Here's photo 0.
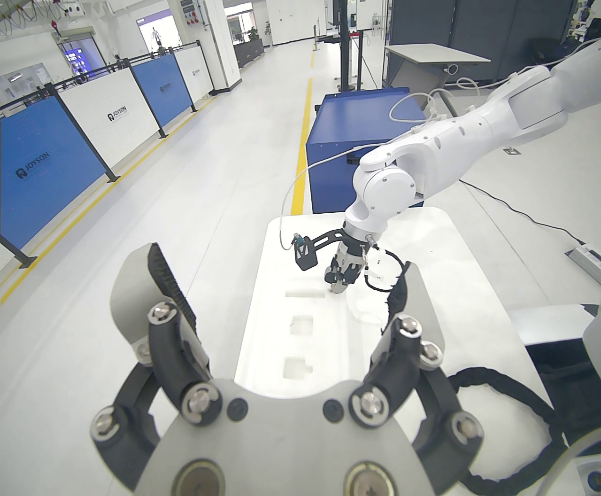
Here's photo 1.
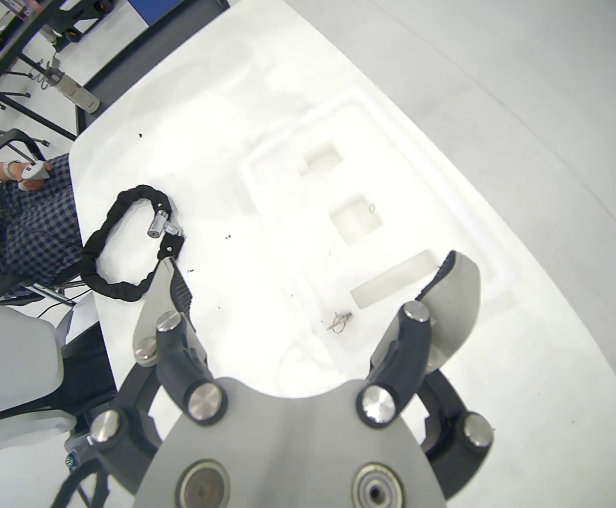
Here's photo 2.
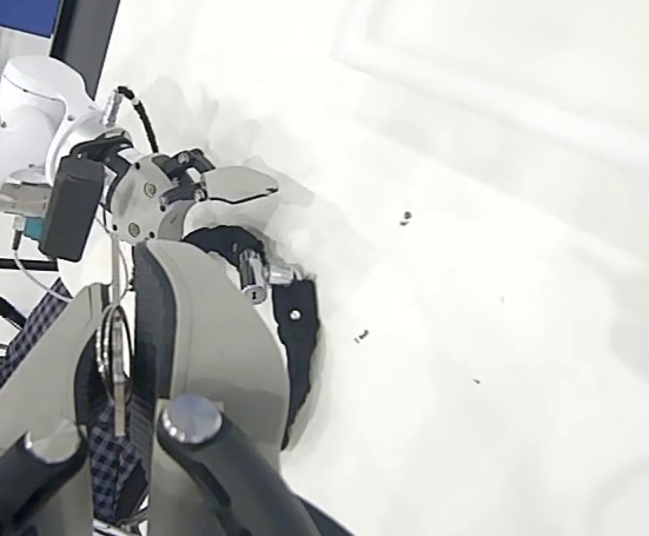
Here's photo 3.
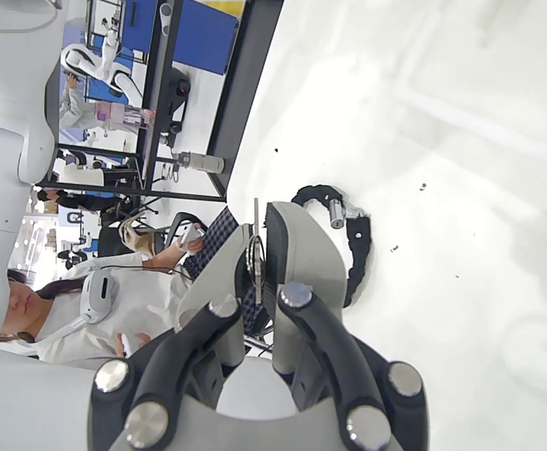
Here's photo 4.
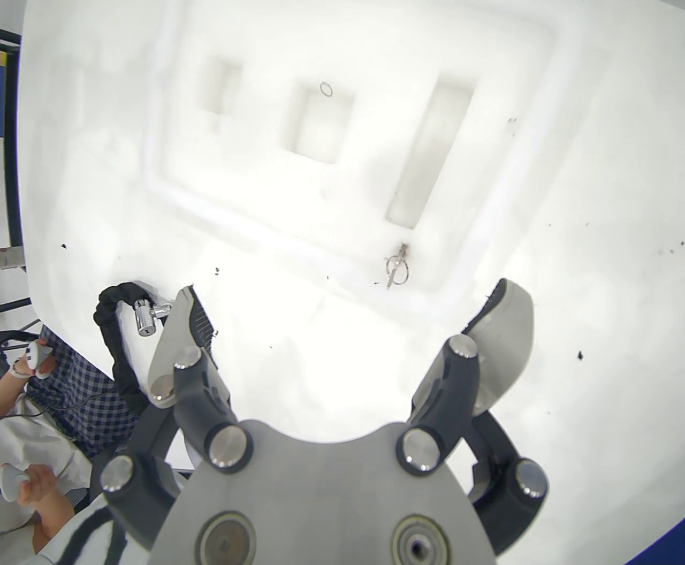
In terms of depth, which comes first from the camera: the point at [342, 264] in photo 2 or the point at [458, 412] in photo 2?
the point at [458, 412] in photo 2

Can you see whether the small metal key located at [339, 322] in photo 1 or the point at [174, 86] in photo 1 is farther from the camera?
the point at [174, 86] in photo 1

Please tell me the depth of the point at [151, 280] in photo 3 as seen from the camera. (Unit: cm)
roughly 90.5 centimeters

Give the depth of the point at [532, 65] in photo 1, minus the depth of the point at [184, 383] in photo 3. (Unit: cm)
74.3 centimeters

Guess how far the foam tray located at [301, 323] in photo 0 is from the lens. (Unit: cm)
roughly 50.7 centimeters

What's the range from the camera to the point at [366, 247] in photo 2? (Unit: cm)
roughly 40.5 centimeters

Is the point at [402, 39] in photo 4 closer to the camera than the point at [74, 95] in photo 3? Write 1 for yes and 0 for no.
1

